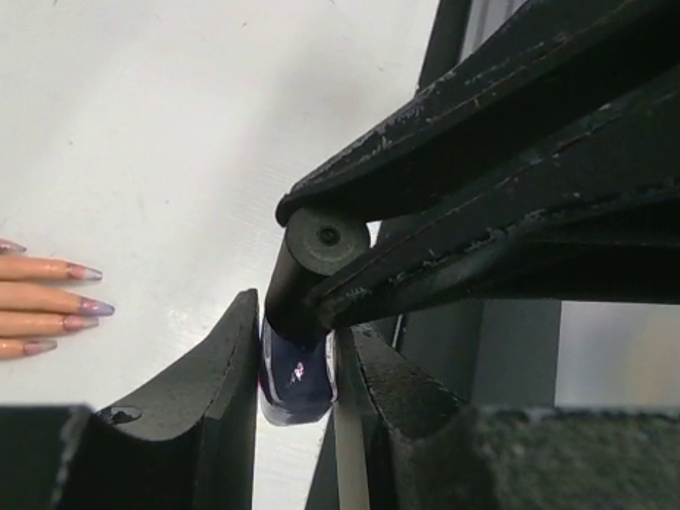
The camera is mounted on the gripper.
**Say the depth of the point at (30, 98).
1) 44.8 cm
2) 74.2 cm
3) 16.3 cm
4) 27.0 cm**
1

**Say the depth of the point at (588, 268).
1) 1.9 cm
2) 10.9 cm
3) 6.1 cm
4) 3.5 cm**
2

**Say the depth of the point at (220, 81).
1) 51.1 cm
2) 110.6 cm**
1

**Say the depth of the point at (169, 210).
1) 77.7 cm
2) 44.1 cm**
2

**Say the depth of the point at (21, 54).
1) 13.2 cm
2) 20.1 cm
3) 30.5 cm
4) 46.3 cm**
4

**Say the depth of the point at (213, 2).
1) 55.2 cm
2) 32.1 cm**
1

